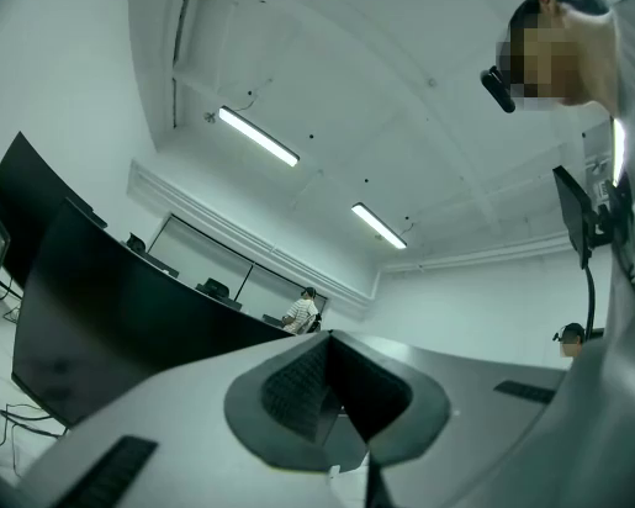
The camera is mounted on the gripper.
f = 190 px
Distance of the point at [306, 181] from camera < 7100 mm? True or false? true
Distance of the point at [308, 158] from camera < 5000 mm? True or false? true
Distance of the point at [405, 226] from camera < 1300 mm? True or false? false
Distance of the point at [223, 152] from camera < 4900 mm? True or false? true
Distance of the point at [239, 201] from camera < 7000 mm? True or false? true
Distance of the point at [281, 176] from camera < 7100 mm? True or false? true
